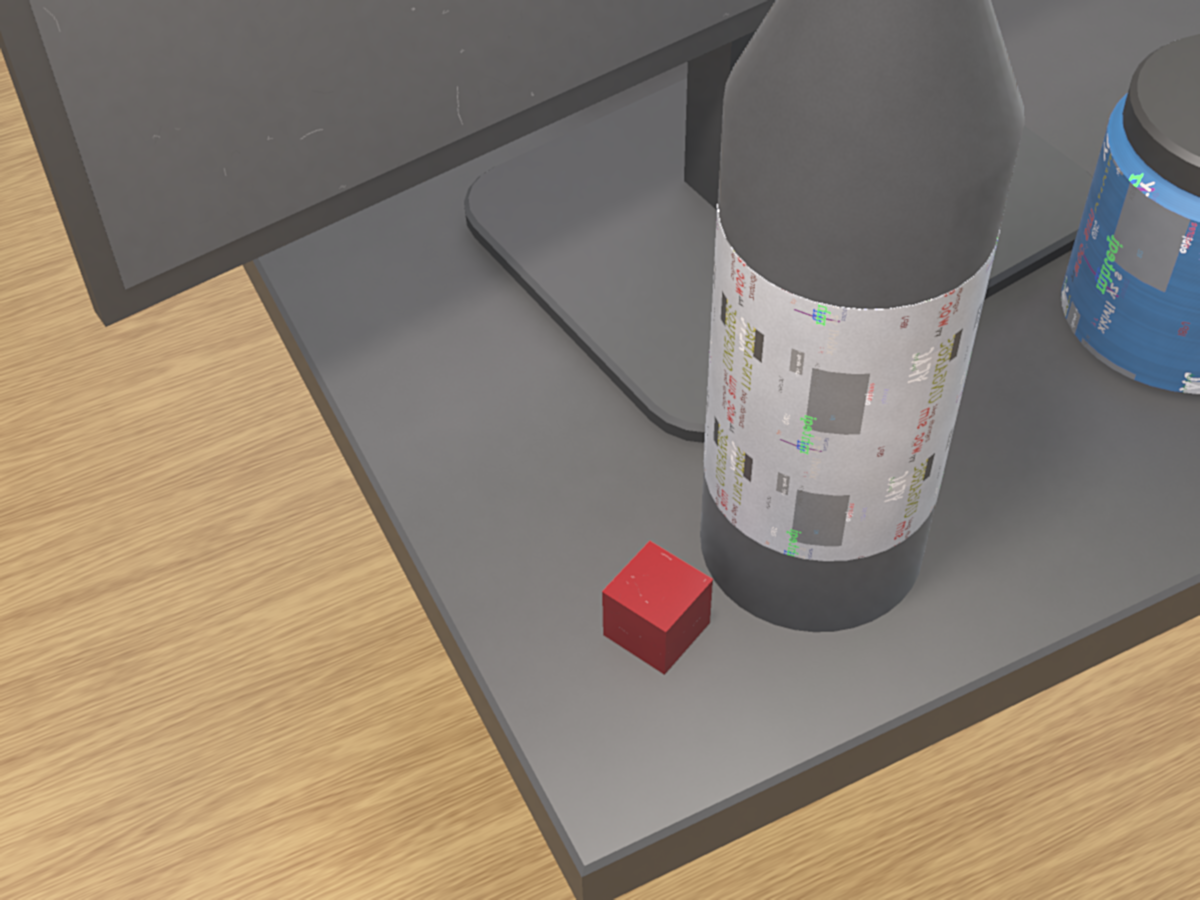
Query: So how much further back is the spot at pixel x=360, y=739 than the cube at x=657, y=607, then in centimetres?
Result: Estimated 83.4 cm.
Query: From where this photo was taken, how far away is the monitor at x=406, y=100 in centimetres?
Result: Close to 50.0 cm.
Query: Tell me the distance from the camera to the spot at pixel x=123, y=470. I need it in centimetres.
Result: Maybe 153.4 cm.
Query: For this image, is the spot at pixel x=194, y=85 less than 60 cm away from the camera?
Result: Yes
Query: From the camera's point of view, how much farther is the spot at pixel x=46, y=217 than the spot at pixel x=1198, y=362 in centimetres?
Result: by 117.9 cm
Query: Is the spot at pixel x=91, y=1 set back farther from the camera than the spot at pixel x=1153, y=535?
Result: No
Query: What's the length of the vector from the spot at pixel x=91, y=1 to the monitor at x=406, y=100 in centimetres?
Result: Looks like 11.0 cm.
